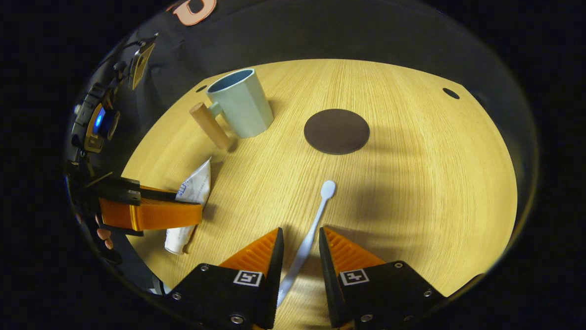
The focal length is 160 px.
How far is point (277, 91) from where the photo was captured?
12.39 inches

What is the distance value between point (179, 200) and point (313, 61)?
50.5cm

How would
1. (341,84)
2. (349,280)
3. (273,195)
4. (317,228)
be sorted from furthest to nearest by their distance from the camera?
(341,84), (273,195), (317,228), (349,280)

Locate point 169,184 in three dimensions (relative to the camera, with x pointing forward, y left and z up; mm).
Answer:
(241, 245, -44)

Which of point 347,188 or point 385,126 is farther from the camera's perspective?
point 385,126

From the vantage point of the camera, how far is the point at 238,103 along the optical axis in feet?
0.599

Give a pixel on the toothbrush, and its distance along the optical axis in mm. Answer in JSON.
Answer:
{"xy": [309, 232], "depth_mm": 150}

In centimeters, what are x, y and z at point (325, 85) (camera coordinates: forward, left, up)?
(28.9, -6.7, 18.7)

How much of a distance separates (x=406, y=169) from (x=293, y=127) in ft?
0.577

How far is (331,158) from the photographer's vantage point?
195 millimetres

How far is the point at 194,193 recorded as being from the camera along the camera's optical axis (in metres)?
0.178

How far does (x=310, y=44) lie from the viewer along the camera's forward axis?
353 millimetres

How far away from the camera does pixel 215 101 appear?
0.175m

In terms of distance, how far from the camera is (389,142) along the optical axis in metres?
0.187

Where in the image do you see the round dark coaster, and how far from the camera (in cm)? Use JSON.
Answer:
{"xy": [336, 131], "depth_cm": 21.5}

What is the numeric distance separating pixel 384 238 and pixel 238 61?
2.301ft

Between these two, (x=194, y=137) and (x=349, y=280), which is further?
(x=194, y=137)

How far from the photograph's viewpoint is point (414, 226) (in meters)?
0.125

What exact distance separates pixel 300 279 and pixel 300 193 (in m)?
0.111
